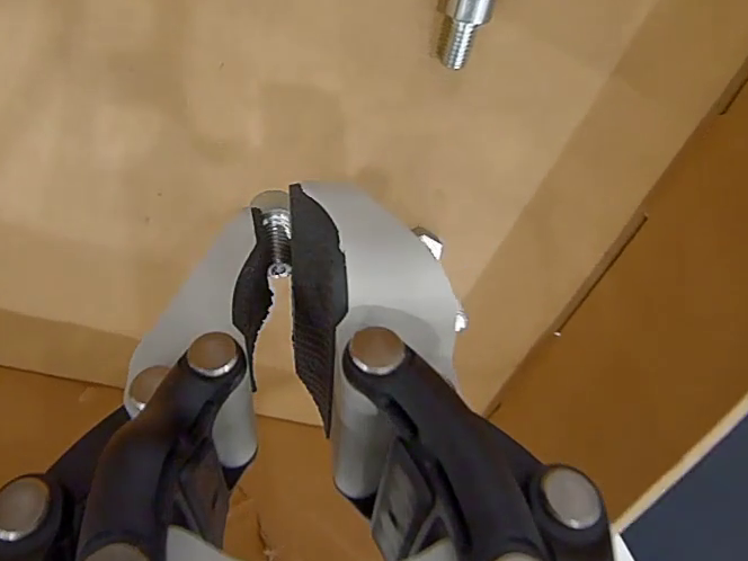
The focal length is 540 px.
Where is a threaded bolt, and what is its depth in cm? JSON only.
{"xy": [274, 205], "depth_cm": 12.9}
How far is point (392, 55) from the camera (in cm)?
14.8
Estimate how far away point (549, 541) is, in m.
0.065
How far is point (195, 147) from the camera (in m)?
0.155
